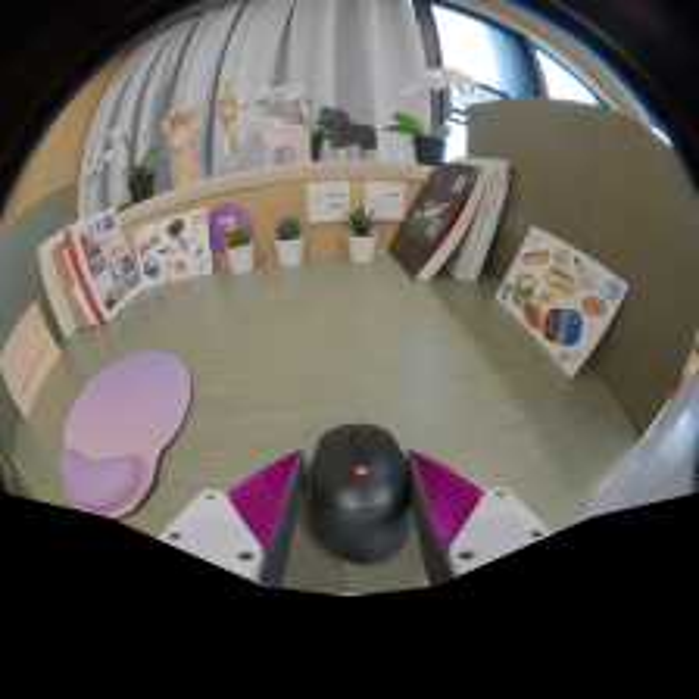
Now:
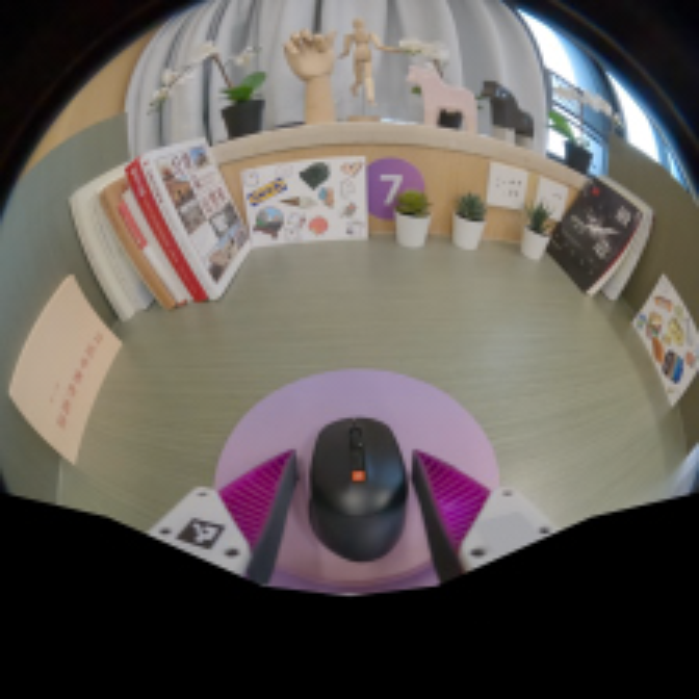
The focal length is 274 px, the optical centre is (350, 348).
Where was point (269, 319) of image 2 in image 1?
[126, 330]
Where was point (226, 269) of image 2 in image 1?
[118, 302]
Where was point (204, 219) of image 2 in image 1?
[105, 268]
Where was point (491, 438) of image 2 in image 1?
[198, 391]
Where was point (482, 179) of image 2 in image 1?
[301, 201]
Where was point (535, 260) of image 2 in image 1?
[366, 263]
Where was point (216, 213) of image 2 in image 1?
[115, 263]
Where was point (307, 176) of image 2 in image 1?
[171, 230]
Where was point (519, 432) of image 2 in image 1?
[223, 388]
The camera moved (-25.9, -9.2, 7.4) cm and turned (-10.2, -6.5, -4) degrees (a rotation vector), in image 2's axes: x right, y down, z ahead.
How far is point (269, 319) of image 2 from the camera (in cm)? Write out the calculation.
Match in image 1: (126, 330)
Lens distortion: too large to triangulate
Depth by eye: about 32.1 cm
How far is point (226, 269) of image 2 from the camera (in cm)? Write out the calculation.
Match in image 1: (118, 302)
Lens distortion: too large to triangulate
Depth by eye: about 37.5 cm
